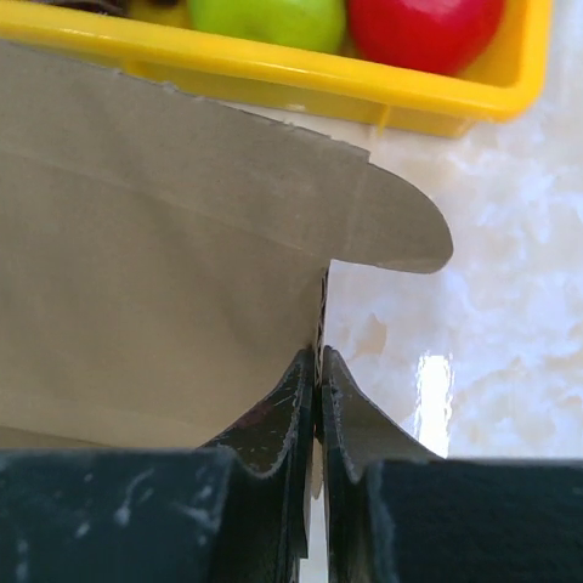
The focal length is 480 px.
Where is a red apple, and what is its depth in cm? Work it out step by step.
Pixel: (424, 35)
Endpoints: (352, 37), (492, 37)
Apparent size = 492 - 352 = 140 px
True size ~ 6.5 cm
Depth = focal length * true size / apparent size = 480 * 6.5 / 140 = 22.3 cm
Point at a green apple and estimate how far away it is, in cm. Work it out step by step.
Pixel: (311, 24)
Endpoints: (193, 26), (344, 26)
Apparent size = 344 - 193 = 151 px
True size ~ 6.8 cm
Depth = focal length * true size / apparent size = 480 * 6.8 / 151 = 21.6 cm
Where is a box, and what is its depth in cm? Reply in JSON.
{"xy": [143, 233], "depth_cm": 21.7}
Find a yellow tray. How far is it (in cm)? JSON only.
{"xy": [219, 67], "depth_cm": 20.0}
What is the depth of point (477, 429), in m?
0.248
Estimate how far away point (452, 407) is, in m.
0.248
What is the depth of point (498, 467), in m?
0.034
